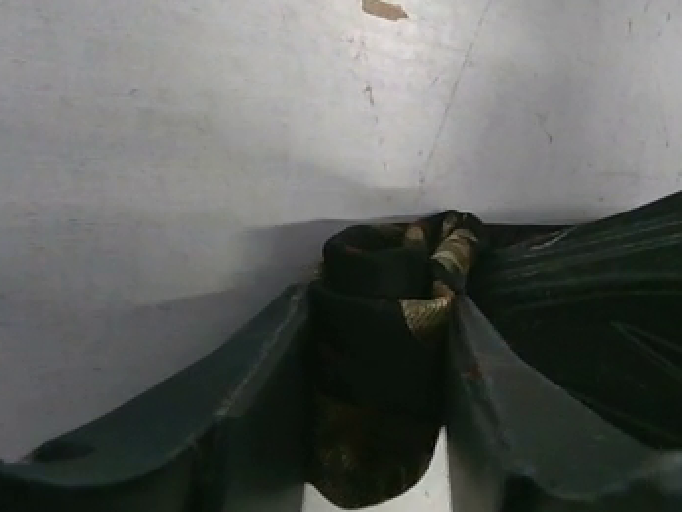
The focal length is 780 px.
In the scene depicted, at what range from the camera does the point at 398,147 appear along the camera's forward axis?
6.46 inches

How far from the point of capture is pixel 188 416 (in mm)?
87

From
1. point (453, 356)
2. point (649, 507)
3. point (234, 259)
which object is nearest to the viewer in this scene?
point (649, 507)

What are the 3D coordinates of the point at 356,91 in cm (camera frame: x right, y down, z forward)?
(0.3, -3.3, 15.3)

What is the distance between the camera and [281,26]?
0.454 feet

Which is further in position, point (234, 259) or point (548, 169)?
point (548, 169)

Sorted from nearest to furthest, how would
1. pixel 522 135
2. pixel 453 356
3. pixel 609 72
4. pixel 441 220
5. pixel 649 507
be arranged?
pixel 649 507 → pixel 453 356 → pixel 441 220 → pixel 522 135 → pixel 609 72

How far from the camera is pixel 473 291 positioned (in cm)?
15.5

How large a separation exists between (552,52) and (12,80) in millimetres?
131

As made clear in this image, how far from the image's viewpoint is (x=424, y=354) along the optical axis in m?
0.130

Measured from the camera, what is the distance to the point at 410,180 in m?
0.168

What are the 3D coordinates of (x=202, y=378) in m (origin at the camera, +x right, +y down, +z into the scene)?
(-0.017, 0.015, 0.100)

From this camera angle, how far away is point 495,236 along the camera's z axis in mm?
184

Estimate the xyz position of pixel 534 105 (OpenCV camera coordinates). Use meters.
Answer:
(0.049, -0.038, 0.192)

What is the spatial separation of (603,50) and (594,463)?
0.163 m

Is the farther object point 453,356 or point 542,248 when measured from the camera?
point 542,248

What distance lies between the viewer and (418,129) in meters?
0.166

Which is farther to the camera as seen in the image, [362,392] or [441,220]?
[441,220]

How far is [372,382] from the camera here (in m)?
0.132

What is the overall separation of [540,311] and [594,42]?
0.094 m

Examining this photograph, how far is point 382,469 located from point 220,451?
6.4 centimetres

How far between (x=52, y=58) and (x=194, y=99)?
24 millimetres

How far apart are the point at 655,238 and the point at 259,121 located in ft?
0.244
